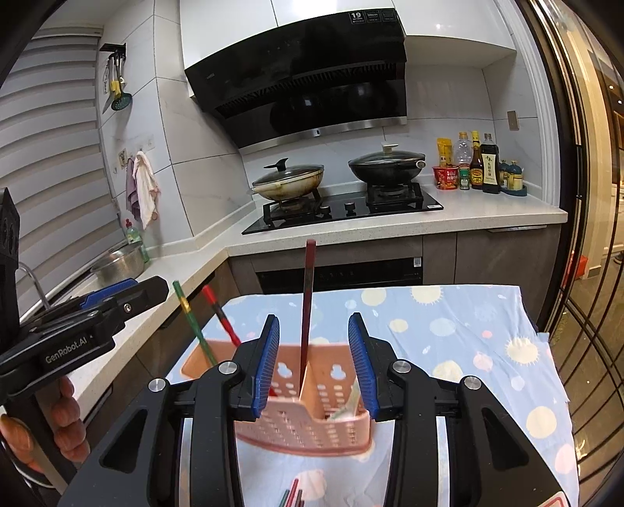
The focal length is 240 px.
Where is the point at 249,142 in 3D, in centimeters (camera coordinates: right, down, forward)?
(-34.0, -63.8, 114.7)

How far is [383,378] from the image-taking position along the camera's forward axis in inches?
3.01

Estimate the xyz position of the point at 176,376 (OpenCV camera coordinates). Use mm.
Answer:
(-264, 220, 372)

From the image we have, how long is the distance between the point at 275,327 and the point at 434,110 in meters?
1.33

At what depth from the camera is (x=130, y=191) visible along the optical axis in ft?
2.49

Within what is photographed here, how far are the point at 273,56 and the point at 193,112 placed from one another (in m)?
0.43

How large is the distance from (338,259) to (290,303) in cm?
31.1

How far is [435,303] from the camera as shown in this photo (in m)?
0.42

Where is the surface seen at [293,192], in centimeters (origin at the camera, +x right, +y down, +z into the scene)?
(-8.2, -27.9, 94.3)

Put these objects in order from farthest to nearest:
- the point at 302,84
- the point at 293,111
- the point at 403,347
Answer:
the point at 293,111 > the point at 302,84 > the point at 403,347

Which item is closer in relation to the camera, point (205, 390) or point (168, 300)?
point (205, 390)

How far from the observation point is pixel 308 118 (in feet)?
3.36

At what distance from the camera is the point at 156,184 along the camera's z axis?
0.78m

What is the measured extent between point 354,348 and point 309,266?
0.303 feet

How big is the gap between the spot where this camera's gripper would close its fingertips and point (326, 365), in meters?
0.12

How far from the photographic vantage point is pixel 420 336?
370mm

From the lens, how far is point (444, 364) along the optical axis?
1.000 ft

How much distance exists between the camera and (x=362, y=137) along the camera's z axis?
109.9 centimetres

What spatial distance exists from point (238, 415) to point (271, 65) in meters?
1.05

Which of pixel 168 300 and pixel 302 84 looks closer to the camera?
pixel 168 300

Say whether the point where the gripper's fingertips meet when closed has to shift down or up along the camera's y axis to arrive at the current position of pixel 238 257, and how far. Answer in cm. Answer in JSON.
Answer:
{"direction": "up", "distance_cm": 5.4}

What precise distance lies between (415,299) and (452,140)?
1.04 meters

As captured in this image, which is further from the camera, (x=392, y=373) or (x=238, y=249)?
(x=238, y=249)

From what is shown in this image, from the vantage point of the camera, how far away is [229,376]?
0.07 meters

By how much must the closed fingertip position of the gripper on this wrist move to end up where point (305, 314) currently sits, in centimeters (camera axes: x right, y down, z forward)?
(-0.8, 0.8, 7.0)

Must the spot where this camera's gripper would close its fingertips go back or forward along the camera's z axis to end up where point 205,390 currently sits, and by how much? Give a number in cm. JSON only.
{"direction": "back", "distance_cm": 6.4}

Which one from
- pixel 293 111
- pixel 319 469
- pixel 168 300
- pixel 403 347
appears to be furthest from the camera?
pixel 293 111
